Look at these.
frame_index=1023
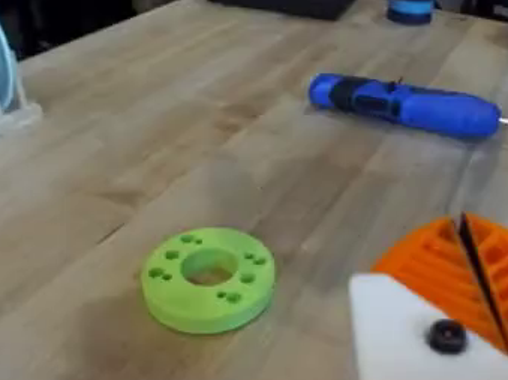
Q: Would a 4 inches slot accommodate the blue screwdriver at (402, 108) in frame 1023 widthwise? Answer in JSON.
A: {"answer": true}
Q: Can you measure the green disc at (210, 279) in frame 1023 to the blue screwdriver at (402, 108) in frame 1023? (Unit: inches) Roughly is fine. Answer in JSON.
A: {"answer_in": 11}
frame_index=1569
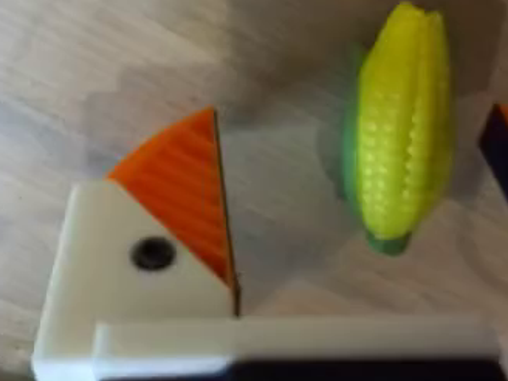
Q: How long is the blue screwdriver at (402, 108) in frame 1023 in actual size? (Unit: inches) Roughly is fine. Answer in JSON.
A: {"answer_in": 8}
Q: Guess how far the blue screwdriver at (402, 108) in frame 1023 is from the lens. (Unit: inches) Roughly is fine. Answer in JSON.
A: {"answer_in": 23}
